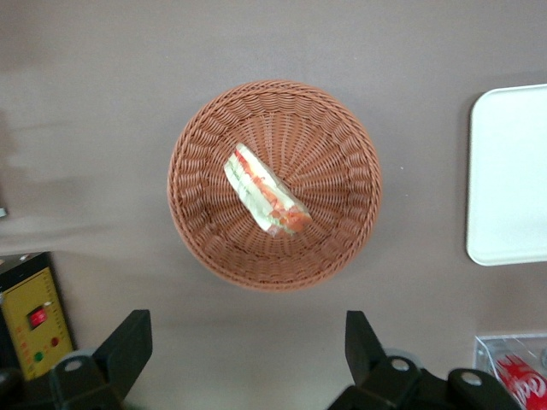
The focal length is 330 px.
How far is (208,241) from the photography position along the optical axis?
0.50m

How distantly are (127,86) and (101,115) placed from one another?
2.37 inches

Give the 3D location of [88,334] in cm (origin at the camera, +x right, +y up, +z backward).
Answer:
(-32.9, -21.9, -57.7)

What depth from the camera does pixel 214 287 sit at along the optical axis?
0.55 m

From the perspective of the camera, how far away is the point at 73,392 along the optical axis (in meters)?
0.09

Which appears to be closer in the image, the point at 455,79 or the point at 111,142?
the point at 455,79

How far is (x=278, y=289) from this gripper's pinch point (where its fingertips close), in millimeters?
327

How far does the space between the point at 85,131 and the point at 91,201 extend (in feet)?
0.35

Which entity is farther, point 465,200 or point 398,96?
point 465,200

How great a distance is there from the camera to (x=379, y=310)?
1.822 feet

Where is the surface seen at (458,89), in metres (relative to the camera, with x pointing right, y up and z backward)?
(0.263, 0.173, -0.474)

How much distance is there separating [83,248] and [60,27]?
0.33 m

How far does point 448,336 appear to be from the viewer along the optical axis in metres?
0.56

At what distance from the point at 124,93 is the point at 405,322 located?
0.58 meters

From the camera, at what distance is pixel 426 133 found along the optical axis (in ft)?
1.60

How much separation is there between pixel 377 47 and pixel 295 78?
12.2 centimetres

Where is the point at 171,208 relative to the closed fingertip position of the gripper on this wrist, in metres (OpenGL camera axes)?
(-0.135, 0.053, -0.302)

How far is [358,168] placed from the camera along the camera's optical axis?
0.47 metres

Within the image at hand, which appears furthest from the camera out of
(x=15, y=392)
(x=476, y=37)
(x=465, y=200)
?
(x=465, y=200)

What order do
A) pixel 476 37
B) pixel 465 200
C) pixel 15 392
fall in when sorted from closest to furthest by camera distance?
pixel 15 392
pixel 476 37
pixel 465 200

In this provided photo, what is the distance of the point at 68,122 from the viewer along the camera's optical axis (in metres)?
0.50

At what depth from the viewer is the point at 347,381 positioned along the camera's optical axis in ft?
1.93

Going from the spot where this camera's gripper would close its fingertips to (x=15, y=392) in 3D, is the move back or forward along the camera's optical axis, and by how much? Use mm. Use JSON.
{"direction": "back", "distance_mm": 67}

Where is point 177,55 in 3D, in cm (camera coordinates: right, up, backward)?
(-14.1, 22.1, -47.2)

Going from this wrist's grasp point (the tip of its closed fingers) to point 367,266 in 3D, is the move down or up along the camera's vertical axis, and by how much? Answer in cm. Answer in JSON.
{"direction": "down", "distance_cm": 4.1}

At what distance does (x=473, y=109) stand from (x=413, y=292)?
29.6 cm

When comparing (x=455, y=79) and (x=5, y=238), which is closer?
(x=455, y=79)
